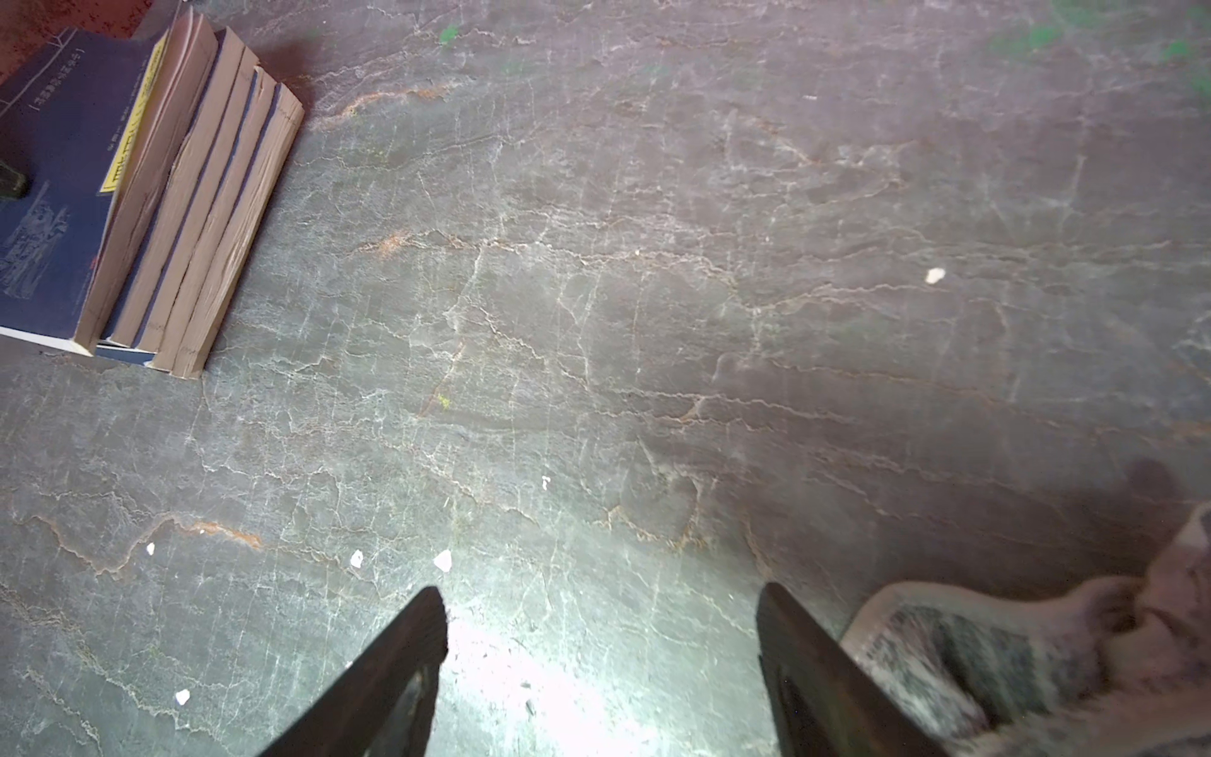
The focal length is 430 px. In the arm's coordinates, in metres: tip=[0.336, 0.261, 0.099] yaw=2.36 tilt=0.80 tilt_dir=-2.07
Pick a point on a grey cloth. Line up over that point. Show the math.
Grey cloth: at (1048, 655)
Spot straight below the gripper: (658, 569)
Gap right in the image ≈ 0.112 m
Gap up in the image ≈ -0.014 m
Image right, in the arm's axes = (cos(yaw), sin(yaw)) = (cos(2.36), sin(2.36)) = (-0.710, 0.704)
Image up, in the arm's axes = (-sin(yaw), cos(yaw)) = (-0.704, -0.710)
Move = gap right × image right + gap up × image up = 0.112 × (-0.710, 0.704) + (-0.014) × (-0.704, -0.710) = (-0.070, 0.089) m
New position = tip + move = (0.336, 0.261) + (-0.070, 0.089) = (0.266, 0.350) m
Distance to move = √((-0.070)² + 0.089²) = 0.113 m
Lined up already (within 0.02 m)? 0.113 ≥ 0.02, so no
